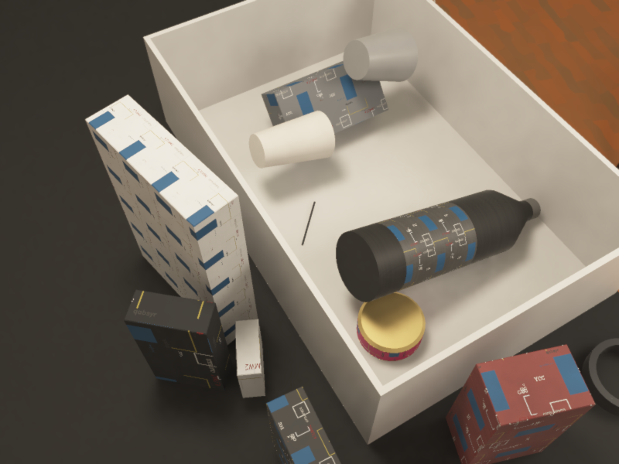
Estimate, in the real 3D scene, the distance from the bottle seen at <429, 242> to the box seen at <180, 339>.
A: 31.0 centimetres B: 66.2 centimetres
A: 31.0 centimetres
Between point <511, 458> and point <453, 171>, which is further from where the shot was taken?
A: point <453, 171> B: point <511, 458>
A: point <453, 171>
what is distance of point <564, 235> to the camera
A: 42.1 centimetres B: 88.7 centimetres
B: 88.7 centimetres
Ranking point <549, 277> and the box seen at <180, 339> by distance from the camera, which comes out farther?
A: point <549, 277> B: the box seen at <180, 339>
A: point <549, 277>
If I drew a straight line from point <511, 458> to point <549, 277>, how long would it be?
A: 6.1 centimetres B: 12.6 centimetres C: 25.9 centimetres
C: 25.9 centimetres
Give the depth of point <247, 30> relative to the camera.
A: 137.3 centimetres B: 97.0 centimetres
B: 97.0 centimetres
